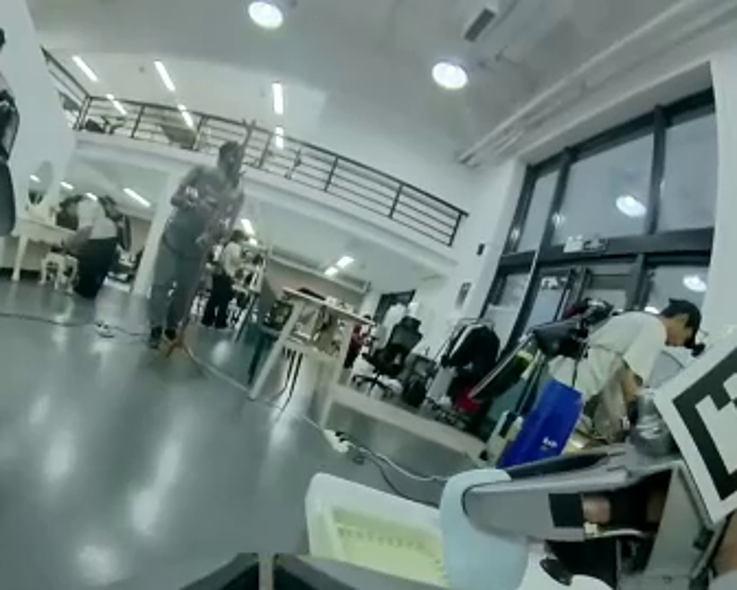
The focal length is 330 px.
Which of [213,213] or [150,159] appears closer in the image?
[213,213]

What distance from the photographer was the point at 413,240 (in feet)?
21.292

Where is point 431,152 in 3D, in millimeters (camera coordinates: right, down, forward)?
(1296, -2831, 6931)

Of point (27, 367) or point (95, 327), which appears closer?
point (27, 367)

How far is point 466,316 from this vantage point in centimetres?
553.6

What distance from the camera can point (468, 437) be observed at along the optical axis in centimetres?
397.5

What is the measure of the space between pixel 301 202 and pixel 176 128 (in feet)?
9.589

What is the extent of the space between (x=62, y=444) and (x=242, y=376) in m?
1.878

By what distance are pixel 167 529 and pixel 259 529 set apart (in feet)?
1.001

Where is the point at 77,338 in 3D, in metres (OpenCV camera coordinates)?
(-1.946, 0.184, 1.698)

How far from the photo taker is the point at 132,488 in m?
0.696

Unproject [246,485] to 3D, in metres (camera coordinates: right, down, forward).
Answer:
(-0.425, 0.697, 1.020)

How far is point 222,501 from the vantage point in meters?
0.861

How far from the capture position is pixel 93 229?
304.9 cm

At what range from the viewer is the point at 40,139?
275.5cm

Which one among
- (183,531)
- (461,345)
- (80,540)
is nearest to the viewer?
(80,540)

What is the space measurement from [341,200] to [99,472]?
19.489 ft

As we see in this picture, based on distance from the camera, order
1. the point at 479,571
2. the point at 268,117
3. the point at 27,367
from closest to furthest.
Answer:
the point at 479,571 → the point at 27,367 → the point at 268,117

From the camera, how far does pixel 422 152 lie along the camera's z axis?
690.1cm

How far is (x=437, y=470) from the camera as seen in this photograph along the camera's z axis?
2.224 metres

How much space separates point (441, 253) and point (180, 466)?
6.140m

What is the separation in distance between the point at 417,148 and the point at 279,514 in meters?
7.098

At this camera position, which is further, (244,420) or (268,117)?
(268,117)
